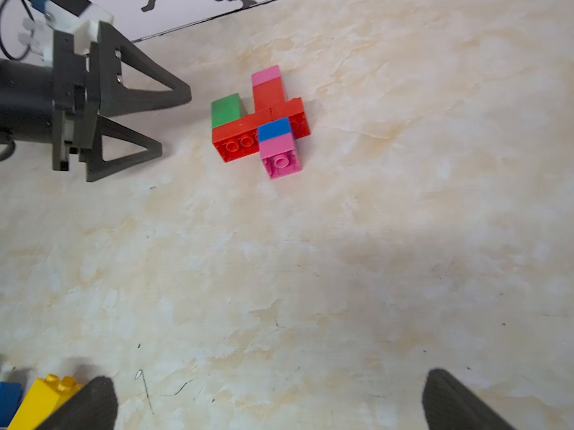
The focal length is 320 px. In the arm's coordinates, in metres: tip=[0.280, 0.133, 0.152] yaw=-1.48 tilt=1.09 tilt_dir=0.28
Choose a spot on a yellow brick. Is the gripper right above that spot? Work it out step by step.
Yellow brick: pixel (51, 392)
Going straight down, the gripper lands at: (344, 420)
Gap right in the picture ≈ -0.214 m
Gap up in the picture ≈ 0.017 m
Picture right, in the arm's axes = (cos(yaw), sin(yaw)) = (cos(-1.48), sin(-1.48)) = (0.091, -0.996)
Picture up, in the arm's axes = (-sin(yaw), cos(yaw)) = (0.996, 0.091)
Move = gap right × picture right + gap up × picture up = -0.214 × (0.091, -0.996) + 0.017 × (0.996, 0.091) = (-0.003, 0.215) m
New position = tip + move = (0.280, 0.133) + (-0.003, 0.215) = (0.277, 0.348) m
Distance to move = √((-0.003)² + 0.215²) = 0.215 m
Lined up (within 0.02 m)? 0.215 ≥ 0.02, so no
